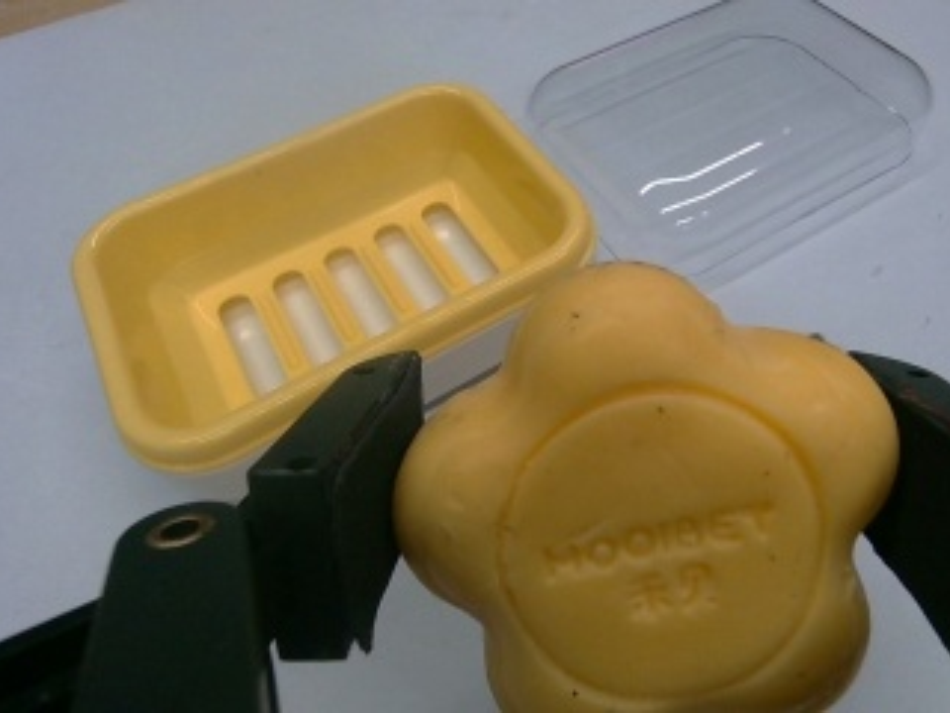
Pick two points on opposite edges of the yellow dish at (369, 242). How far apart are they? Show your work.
Real size ≈ 12.7 cm
Edges: (101, 372), (539, 153)
Apparent size = sqrt((539 - 101)^2 + (372 - 153)^2) = 490 px
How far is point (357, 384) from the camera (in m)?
0.084
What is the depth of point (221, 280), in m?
0.201
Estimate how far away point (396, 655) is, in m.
0.152
